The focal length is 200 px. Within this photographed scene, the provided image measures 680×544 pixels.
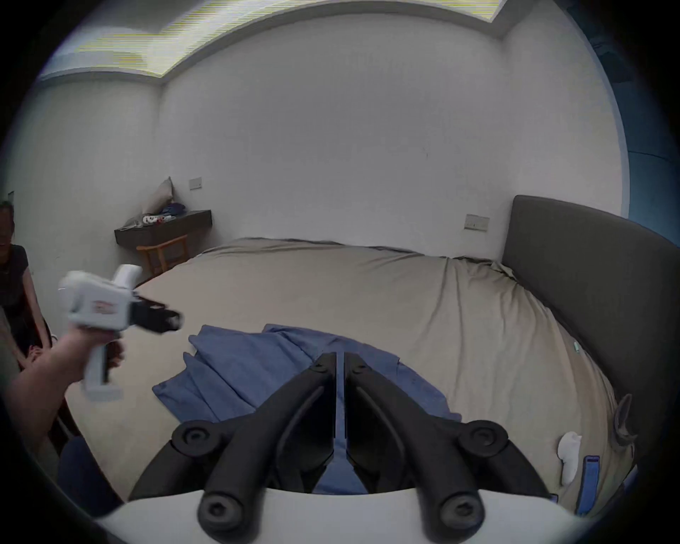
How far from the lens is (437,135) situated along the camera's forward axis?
3.049 ft

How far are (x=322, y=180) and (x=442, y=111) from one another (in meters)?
0.891

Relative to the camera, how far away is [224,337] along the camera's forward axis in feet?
1.552

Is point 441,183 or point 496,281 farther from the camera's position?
point 441,183

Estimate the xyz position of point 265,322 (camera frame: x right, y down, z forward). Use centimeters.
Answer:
(-22.3, 14.8, 56.4)

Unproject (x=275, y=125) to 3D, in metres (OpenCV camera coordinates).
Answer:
(-0.438, -0.998, 1.082)

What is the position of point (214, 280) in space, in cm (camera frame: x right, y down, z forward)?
(-56.3, 3.5, 78.8)

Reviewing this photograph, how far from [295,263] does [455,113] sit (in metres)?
1.318

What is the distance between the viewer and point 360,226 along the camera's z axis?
49.63 inches

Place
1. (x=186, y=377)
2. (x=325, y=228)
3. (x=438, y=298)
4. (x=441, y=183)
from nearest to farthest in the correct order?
(x=186, y=377), (x=438, y=298), (x=441, y=183), (x=325, y=228)

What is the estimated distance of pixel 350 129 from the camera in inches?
40.30

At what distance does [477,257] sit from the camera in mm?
1161

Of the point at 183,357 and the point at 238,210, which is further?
the point at 238,210

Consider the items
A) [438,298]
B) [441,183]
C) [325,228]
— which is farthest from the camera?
[325,228]

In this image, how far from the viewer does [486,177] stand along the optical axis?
37.51 inches

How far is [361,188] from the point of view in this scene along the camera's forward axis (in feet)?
3.811

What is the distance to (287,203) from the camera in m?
1.292

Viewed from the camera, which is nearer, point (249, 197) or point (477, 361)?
point (477, 361)

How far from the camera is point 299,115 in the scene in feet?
3.390

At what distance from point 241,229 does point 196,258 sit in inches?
18.96

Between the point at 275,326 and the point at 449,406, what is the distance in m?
0.483

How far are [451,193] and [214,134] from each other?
5.927ft

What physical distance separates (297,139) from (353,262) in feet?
2.907
